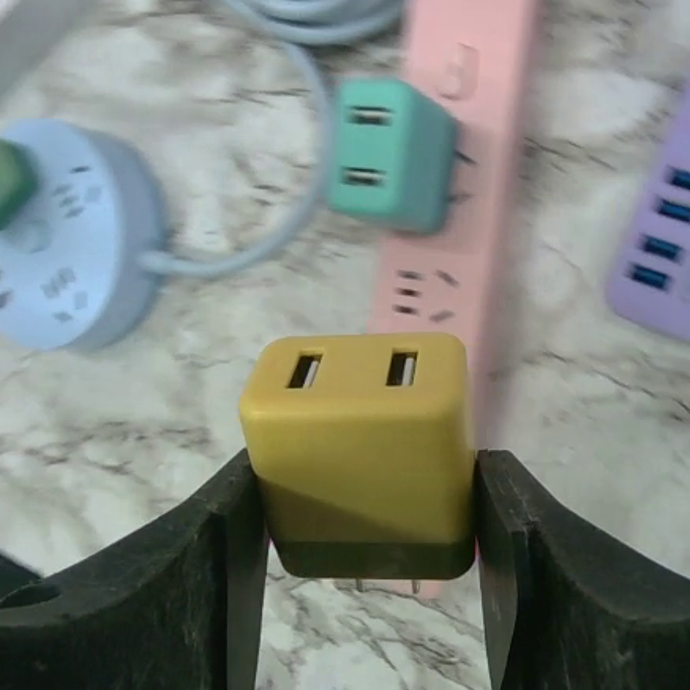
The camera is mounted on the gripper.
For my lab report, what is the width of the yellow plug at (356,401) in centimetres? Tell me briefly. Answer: The yellow plug at (356,401) is approximately 3.9 cm in width.
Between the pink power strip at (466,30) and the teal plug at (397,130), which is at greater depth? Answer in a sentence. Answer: Of the pair the pink power strip at (466,30) and the teal plug at (397,130), the one farther out is the pink power strip.
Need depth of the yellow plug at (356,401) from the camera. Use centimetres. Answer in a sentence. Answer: Looking through the camera, the yellow plug at (356,401) is about 11.4 cm away.
